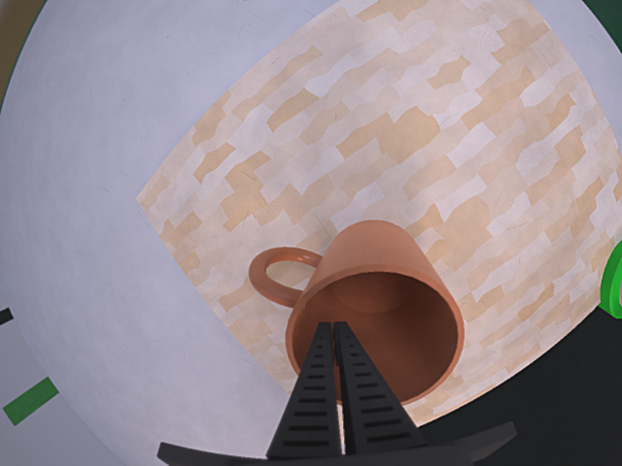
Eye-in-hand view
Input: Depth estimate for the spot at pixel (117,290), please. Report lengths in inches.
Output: The depth is 11.4 inches.
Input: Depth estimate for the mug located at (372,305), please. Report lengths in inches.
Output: The depth is 8.4 inches.
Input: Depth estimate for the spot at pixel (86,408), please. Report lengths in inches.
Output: The depth is 17.6 inches.
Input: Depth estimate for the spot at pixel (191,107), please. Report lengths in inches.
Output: The depth is 8.6 inches.
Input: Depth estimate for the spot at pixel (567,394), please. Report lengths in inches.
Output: The depth is 11.0 inches.
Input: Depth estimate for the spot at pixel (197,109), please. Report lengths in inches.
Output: The depth is 8.5 inches.
